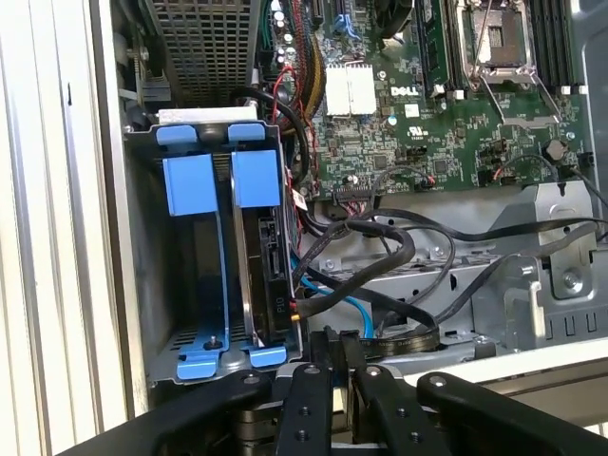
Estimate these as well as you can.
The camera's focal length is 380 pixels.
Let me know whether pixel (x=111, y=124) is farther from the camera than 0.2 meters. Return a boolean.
false
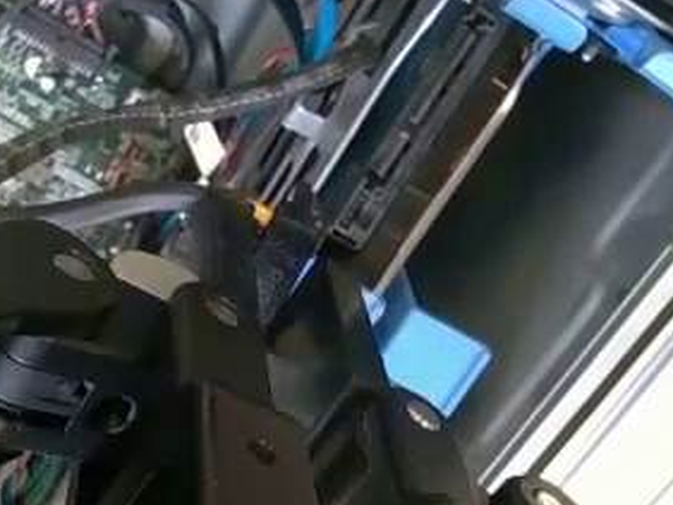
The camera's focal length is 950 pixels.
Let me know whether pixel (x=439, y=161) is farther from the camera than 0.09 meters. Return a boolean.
true
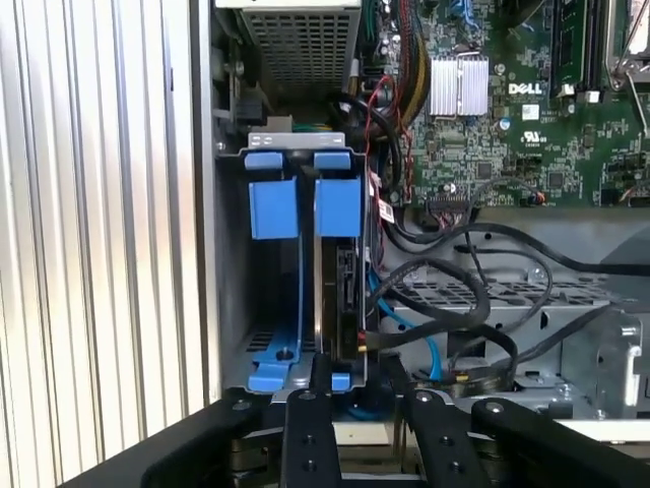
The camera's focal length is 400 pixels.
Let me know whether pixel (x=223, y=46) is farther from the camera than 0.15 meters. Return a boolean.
true
